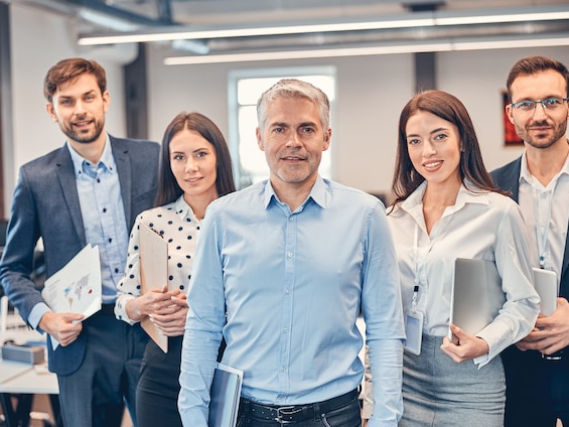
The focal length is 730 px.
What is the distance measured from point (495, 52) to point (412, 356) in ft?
30.7

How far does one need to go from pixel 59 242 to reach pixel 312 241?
1155mm

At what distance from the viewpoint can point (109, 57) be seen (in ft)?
34.9

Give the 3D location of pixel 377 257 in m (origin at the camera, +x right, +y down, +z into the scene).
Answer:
(0.24, 0.11, 1.87)

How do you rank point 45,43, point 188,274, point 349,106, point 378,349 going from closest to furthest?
point 378,349 < point 188,274 < point 45,43 < point 349,106

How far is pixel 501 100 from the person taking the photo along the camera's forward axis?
10.5m

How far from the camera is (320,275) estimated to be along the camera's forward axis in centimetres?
183

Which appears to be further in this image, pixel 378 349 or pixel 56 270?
pixel 56 270

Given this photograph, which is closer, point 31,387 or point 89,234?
point 89,234

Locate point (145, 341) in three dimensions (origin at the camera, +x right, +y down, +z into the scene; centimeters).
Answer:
(-49, 45, 258)

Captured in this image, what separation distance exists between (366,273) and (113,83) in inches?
402

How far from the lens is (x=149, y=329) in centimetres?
235

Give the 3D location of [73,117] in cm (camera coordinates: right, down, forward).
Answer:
(-76, -34, 261)

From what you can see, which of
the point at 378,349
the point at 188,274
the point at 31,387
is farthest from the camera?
the point at 31,387

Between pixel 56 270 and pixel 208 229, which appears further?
pixel 56 270

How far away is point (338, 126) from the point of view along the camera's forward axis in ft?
36.4

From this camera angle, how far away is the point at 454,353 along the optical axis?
6.41ft

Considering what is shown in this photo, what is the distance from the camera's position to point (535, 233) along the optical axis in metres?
2.31

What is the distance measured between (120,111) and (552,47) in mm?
6592

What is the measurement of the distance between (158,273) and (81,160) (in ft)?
2.17

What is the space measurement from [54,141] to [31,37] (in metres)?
1.30

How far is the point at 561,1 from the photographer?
10.0m

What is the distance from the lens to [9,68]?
8374 mm
